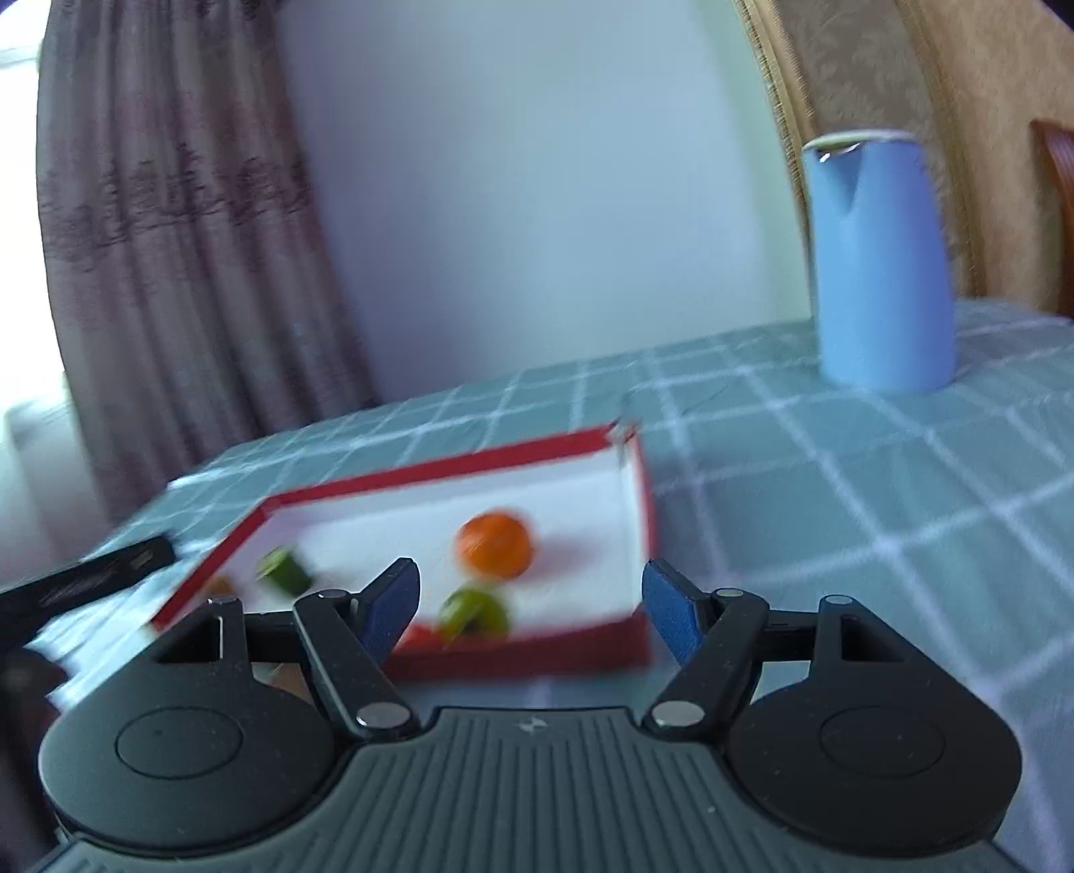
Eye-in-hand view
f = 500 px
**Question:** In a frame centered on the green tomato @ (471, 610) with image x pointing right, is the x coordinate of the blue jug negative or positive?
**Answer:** positive

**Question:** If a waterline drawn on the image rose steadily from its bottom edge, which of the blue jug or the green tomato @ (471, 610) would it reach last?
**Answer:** the blue jug

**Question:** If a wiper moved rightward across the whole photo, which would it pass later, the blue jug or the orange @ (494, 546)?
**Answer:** the blue jug

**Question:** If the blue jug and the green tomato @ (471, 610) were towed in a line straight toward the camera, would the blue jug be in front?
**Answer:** no

